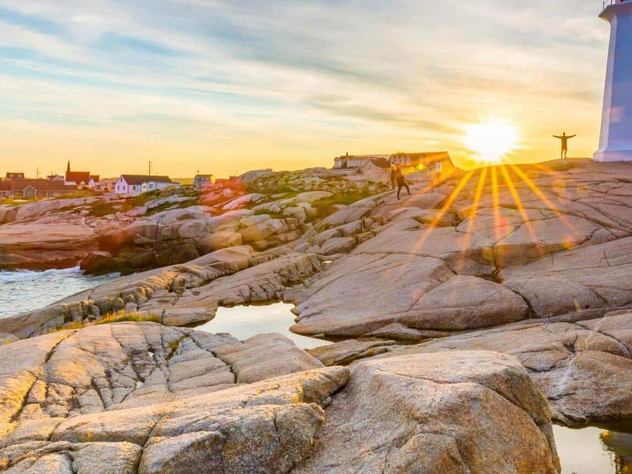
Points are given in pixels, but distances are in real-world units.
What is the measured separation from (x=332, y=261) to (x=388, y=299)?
11.6 metres

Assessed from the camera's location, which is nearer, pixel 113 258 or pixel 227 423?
pixel 227 423

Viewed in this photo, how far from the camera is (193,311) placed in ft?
75.0

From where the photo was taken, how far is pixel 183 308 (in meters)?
23.8

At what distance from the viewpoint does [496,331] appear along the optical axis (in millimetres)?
16073

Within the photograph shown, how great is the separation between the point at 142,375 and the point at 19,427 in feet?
16.7

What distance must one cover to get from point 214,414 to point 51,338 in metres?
8.90

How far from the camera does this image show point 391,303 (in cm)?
1957

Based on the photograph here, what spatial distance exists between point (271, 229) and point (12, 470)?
39638mm

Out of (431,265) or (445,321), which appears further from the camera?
(431,265)

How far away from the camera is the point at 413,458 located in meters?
6.60

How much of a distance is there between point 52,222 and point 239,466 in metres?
72.3

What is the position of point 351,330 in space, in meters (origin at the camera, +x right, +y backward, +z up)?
(1.23, -18.85, -3.15)

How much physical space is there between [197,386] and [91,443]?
14.7 feet

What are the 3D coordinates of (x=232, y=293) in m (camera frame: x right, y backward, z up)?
(-3.69, -26.14, -2.56)

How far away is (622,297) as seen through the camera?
16.5 meters

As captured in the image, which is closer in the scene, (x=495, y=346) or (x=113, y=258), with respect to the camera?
(x=495, y=346)

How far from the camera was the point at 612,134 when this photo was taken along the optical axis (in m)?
37.9

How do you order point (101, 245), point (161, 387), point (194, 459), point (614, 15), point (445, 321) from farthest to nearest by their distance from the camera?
point (101, 245), point (614, 15), point (445, 321), point (161, 387), point (194, 459)

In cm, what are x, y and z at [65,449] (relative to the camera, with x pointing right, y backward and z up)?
(-305, -741, -262)

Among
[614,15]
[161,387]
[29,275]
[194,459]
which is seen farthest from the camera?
[29,275]

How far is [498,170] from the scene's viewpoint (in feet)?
138

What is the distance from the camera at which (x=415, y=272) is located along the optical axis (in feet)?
70.4
